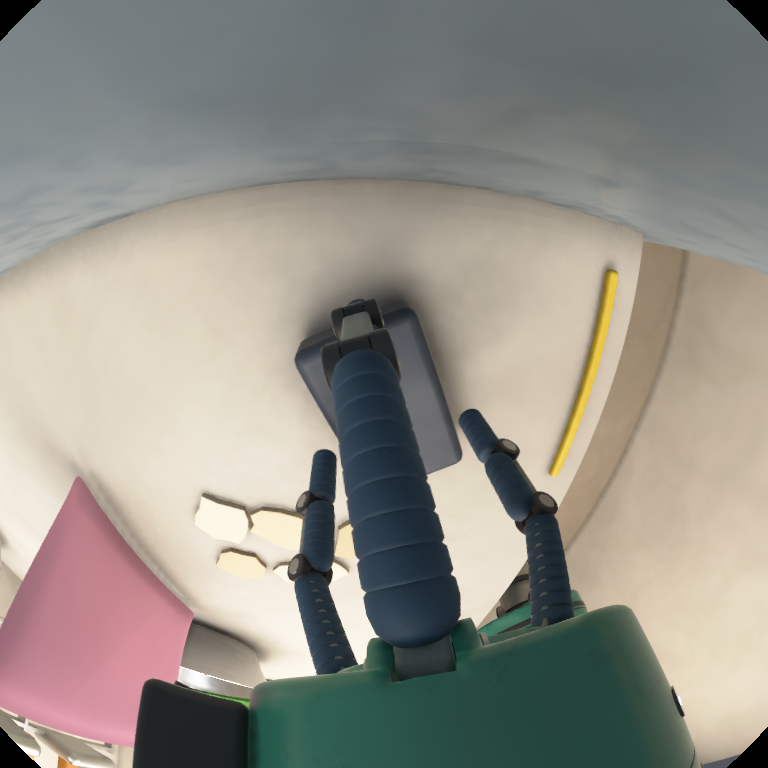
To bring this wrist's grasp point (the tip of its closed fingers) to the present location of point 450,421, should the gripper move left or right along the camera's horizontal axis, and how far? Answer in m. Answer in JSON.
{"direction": "right", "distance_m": 0.044}

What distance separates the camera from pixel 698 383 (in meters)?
0.978

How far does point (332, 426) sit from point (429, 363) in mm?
75

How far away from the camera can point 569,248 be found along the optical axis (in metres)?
0.191

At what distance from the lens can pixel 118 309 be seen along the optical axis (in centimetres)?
17.3

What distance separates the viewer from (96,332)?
17.7cm

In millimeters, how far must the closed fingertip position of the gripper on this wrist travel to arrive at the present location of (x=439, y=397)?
41

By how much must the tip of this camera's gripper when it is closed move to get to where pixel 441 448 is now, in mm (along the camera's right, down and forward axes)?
(39, 31, 42)

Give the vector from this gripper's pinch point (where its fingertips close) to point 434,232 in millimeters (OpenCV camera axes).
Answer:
(30, -112, 6)

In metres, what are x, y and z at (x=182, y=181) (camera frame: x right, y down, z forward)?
(-0.096, -0.097, 0.104)

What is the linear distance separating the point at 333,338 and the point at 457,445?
4.66 inches

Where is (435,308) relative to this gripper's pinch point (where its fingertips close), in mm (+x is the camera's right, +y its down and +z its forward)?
(33, -66, 30)

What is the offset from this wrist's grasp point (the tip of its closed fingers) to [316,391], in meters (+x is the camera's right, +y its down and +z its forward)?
(-0.043, -0.010, 0.011)

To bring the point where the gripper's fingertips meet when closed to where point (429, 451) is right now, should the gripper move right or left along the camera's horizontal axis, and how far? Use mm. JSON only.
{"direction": "right", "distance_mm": 30}

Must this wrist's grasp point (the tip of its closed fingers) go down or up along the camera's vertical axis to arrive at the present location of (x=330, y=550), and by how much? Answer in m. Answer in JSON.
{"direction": "down", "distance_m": 0.064}

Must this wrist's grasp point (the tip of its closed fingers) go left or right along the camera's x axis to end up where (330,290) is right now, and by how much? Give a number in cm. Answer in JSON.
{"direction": "left", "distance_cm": 3.7}

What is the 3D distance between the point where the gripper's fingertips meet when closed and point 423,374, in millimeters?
33

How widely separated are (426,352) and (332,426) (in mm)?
77

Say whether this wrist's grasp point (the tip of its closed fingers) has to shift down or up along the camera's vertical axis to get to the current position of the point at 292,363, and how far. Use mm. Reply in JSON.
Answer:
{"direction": "up", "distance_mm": 29}

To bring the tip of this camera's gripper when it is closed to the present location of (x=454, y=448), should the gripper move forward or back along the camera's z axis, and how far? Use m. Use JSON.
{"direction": "forward", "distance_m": 0.044}
